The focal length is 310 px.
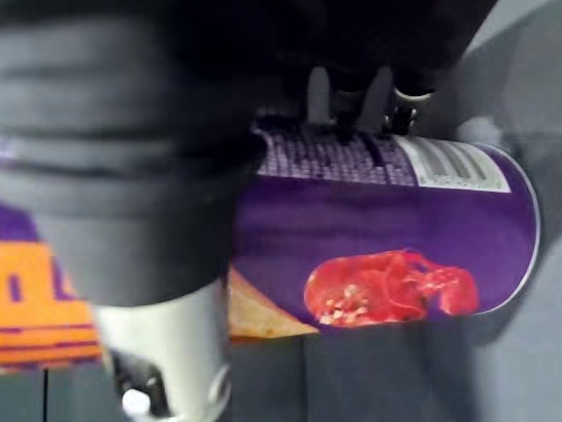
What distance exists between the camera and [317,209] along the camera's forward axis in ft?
0.253

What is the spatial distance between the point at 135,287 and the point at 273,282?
32 millimetres

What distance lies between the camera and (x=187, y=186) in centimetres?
4.9

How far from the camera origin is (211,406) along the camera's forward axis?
0.070 m

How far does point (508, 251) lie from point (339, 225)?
65 mm

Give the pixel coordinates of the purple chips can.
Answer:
[401,226]

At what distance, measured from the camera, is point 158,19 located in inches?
1.57

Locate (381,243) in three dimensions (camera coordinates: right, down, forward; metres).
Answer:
(0.027, 0.009, 0.084)

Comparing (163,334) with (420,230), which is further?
(420,230)

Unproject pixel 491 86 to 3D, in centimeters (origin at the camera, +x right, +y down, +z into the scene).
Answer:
(9.0, -5.3, 13.1)

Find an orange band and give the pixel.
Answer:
(15, 299)

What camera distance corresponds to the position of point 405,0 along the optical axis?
2.54 inches

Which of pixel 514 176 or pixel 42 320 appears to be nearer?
pixel 42 320

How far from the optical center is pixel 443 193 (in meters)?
0.092

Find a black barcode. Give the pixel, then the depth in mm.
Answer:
[452, 163], 99 mm

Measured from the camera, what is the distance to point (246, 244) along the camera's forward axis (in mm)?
73

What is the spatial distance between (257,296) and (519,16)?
0.483ft

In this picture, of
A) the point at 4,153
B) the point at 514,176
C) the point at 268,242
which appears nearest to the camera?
the point at 4,153

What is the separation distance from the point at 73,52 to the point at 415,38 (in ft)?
0.232

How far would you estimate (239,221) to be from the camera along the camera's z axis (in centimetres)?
7.2
